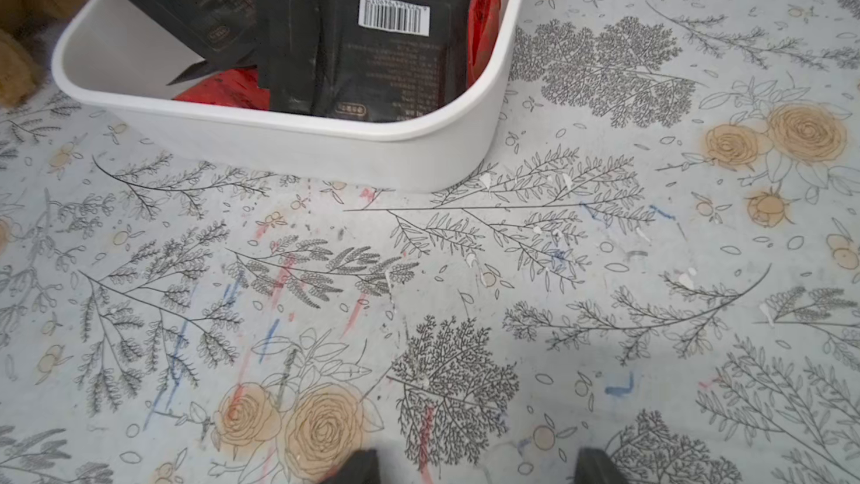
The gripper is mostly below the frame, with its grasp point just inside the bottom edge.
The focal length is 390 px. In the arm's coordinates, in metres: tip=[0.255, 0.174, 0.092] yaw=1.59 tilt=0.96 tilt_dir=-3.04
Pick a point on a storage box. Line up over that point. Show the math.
Storage box: at (118, 58)
Spot straight below the gripper: (500, 472)
Error right in the image: about -0.221 m
Error up in the image: about 0.201 m
Image right, in the arm's axes = (cos(yaw), sin(yaw)) = (cos(1.59), sin(1.59)) = (-0.019, 1.000)
Image up, in the arm's axes = (-sin(yaw), cos(yaw)) = (-1.000, -0.019)
Move = error right * image right + error up * image up = -0.221 * (-0.019, 1.000) + 0.201 * (-1.000, -0.019) = (-0.197, -0.225) m
Goal = tip + move = (0.255, 0.174) + (-0.197, -0.225) = (0.058, -0.051) m
Distance to move = sqrt((-0.197)^2 + (-0.225)^2) = 0.299 m
Already lined up (within 0.02 m)? 0.299 >= 0.02, so no
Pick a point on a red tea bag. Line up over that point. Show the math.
Red tea bag: at (483, 21)
Spot straight below the gripper: (500, 472)
Error right in the image: about -0.001 m
Error up in the image: about 0.192 m
Image right, in the arm's axes = (cos(yaw), sin(yaw)) = (cos(1.59), sin(1.59)) = (-0.019, 1.000)
Image up, in the arm's axes = (-sin(yaw), cos(yaw)) = (-1.000, -0.019)
Move = error right * image right + error up * image up = -0.001 * (-0.019, 1.000) + 0.192 * (-1.000, -0.019) = (-0.192, -0.005) m
Goal = tip + move = (0.255, 0.174) + (-0.192, -0.005) = (0.063, 0.169) m
Distance to move = sqrt((-0.192)^2 + (-0.005)^2) = 0.192 m
Already lined up (within 0.02 m)? 0.192 >= 0.02, so no
